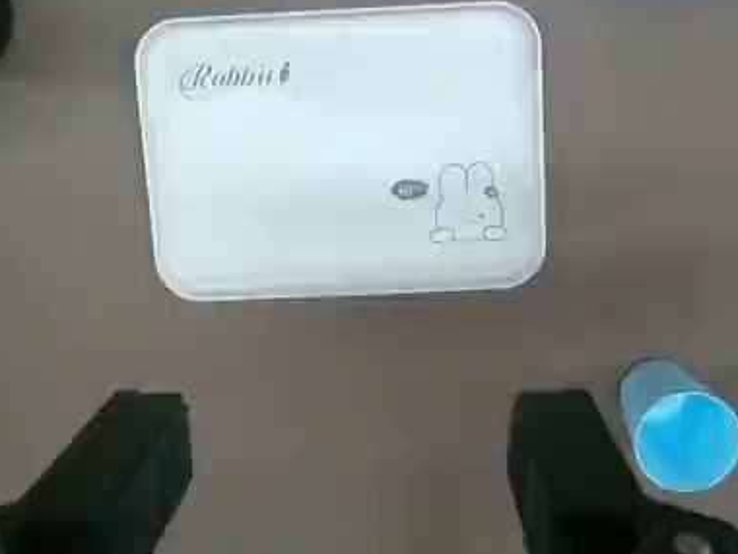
Along the image's vertical axis, the blue cup located at (684, 432) is displaced from the white tray located at (342, 150) in this direction: down.
Relative to the blue cup located at (684, 432), the white tray located at (342, 150) is on the left in the image.
